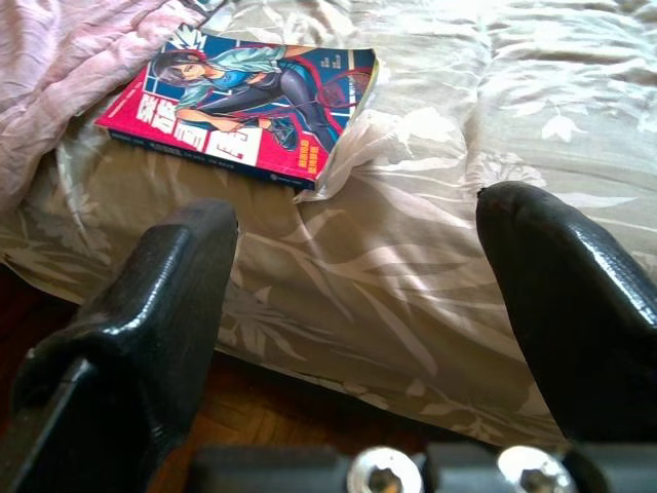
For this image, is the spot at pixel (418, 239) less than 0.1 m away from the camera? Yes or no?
No
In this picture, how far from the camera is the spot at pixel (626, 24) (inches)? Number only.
16.3
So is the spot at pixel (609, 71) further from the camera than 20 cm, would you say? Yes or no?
Yes
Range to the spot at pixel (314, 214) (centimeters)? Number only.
31.4
